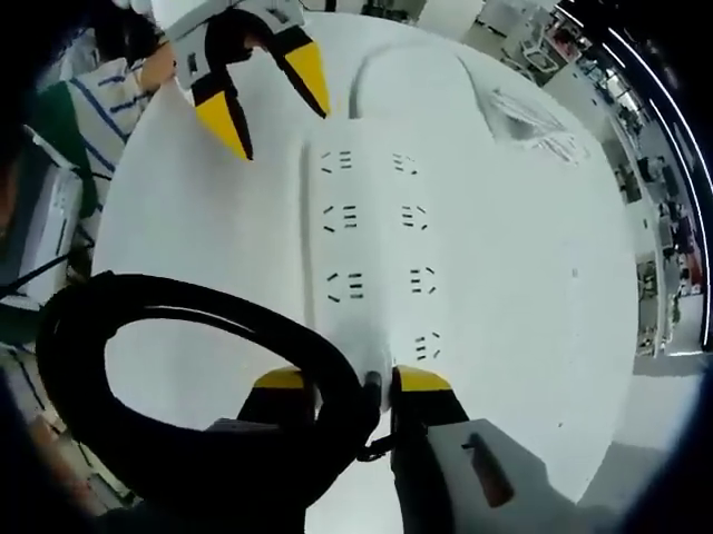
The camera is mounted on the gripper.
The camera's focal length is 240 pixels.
### Please tell me the depth of the spot at (495,265) as seen from the camera. Tell me briefly.
Its depth is about 20.4 cm.

### I want to know how far the spot at (248,270) is from the camera. Tell me briefly.
It's roughly 16.9 cm from the lens.

### Is the spot at (179,218) farther from the camera than the spot at (389,72), or is it the other way around? Tell me briefly.
The spot at (389,72) is more distant.

### Is the separation between the spot at (441,387) and the camera under 12 cm? (yes/no)
yes

### Quick one: depth of the spot at (250,131)? Tell me briefly.
18.5 cm, roughly.

